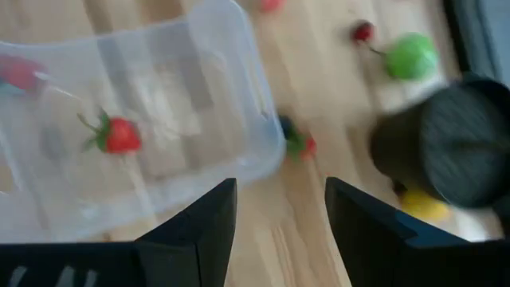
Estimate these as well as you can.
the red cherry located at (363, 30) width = 24 mm
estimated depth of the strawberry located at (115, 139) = 242 mm
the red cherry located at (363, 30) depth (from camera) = 302 mm
